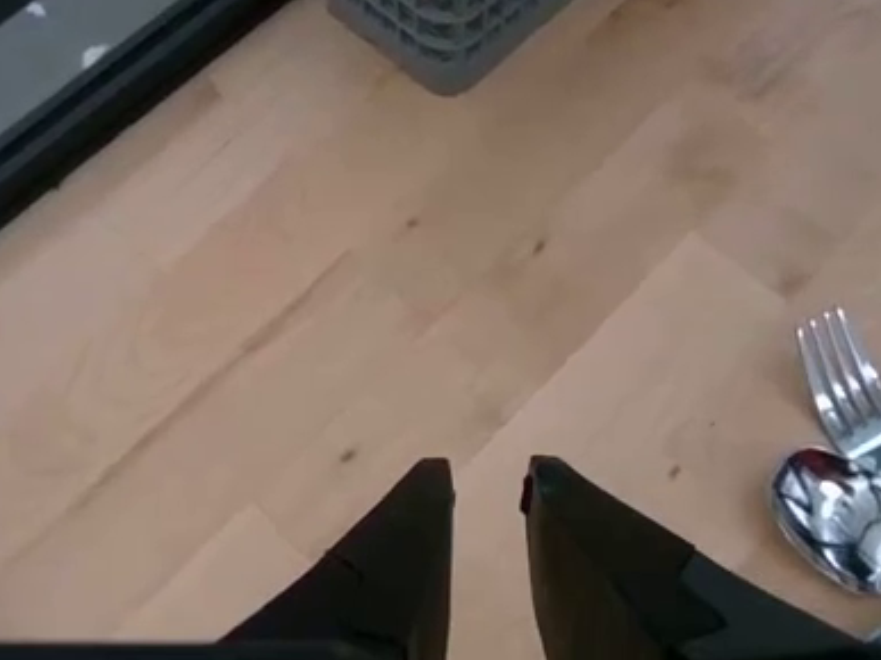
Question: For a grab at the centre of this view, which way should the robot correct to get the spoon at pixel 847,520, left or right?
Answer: right

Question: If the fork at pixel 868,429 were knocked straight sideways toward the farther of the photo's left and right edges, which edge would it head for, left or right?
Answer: left

